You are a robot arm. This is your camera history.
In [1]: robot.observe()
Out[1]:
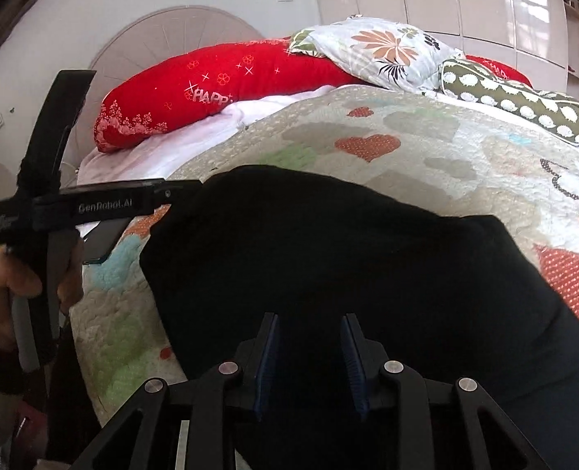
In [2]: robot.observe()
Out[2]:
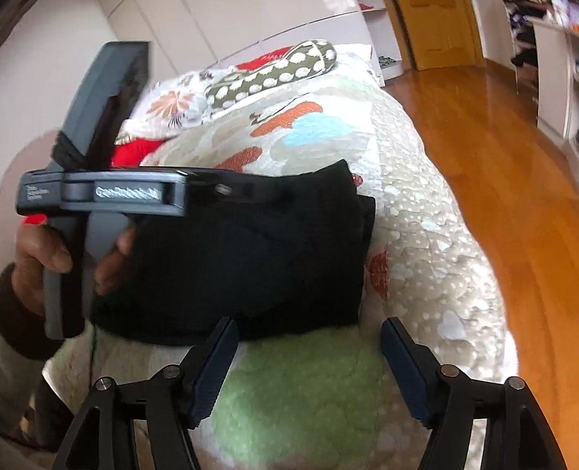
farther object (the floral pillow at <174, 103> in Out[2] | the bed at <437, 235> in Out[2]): the floral pillow
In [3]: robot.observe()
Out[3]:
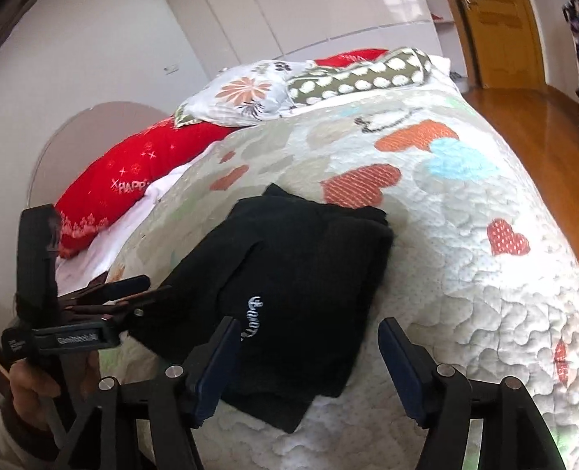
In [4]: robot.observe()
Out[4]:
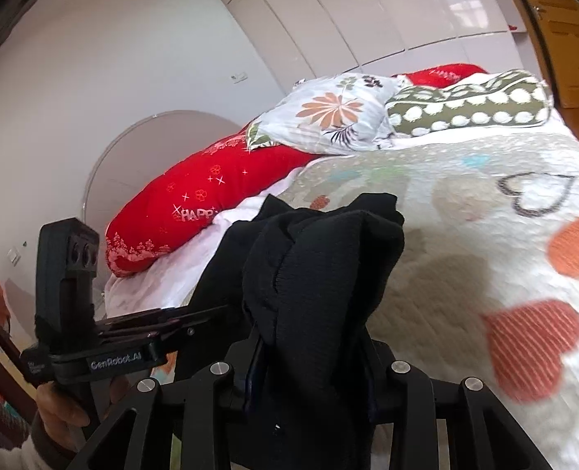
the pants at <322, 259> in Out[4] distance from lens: 10.4 centimeters
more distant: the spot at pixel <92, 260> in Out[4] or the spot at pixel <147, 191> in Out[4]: the spot at pixel <147, 191> in Out[4]
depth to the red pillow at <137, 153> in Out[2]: 82.7 centimeters
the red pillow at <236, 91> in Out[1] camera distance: 65.9 centimeters
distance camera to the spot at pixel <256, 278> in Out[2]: 15.2 centimeters
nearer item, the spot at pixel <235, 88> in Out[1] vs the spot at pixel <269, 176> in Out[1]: the spot at pixel <269, 176> in Out[1]
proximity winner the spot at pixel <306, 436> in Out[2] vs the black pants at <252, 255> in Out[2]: the spot at pixel <306, 436> in Out[2]
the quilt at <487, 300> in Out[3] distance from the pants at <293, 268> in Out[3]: 13.7 centimeters
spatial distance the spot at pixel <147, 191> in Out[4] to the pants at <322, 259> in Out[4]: 92.6 centimeters
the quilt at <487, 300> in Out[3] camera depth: 12.8 centimeters
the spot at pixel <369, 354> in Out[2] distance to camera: 10.9 centimeters
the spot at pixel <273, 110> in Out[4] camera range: 73.7 centimeters
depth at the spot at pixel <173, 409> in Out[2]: 5.2 centimeters
